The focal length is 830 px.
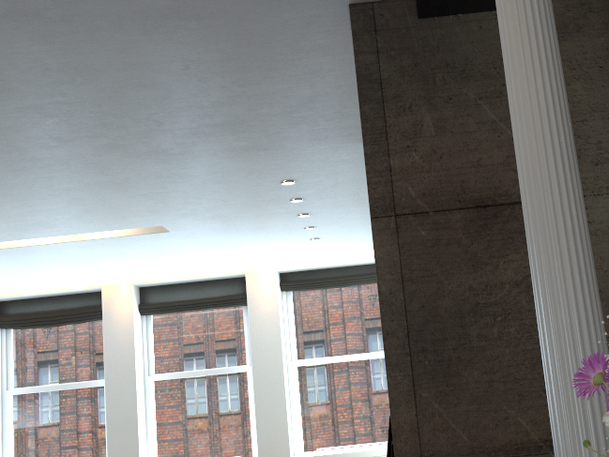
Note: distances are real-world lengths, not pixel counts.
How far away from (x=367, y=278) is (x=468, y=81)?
7299 millimetres

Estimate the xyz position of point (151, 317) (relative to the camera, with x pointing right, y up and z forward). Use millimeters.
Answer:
(-1987, -1163, 11044)

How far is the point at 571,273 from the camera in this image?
6.85 ft

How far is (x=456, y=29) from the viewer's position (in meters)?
3.57

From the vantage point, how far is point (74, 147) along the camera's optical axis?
530 centimetres

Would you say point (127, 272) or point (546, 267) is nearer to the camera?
point (546, 267)

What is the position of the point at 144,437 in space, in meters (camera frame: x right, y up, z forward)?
(-2.00, -2.62, 10.60)

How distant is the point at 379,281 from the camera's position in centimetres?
339

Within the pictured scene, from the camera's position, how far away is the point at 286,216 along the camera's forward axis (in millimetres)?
7658

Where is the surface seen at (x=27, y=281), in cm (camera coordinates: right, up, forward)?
(-320, -62, 992)

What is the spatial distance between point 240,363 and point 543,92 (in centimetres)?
899

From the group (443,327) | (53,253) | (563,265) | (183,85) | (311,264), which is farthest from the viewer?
(311,264)

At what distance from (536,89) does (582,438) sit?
0.92 metres

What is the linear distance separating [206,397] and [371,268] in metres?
2.66

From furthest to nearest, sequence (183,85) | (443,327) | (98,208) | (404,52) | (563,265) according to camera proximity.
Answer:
1. (98,208)
2. (183,85)
3. (404,52)
4. (443,327)
5. (563,265)

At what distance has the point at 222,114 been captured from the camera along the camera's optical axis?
16.1ft

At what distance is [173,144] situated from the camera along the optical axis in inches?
211

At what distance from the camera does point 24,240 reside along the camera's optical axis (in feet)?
26.3

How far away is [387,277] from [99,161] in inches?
113

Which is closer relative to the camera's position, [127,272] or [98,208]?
[98,208]

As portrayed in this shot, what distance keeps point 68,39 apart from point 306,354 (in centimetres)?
743

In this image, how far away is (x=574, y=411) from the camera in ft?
6.66

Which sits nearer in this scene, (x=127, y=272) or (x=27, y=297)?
(x=127, y=272)
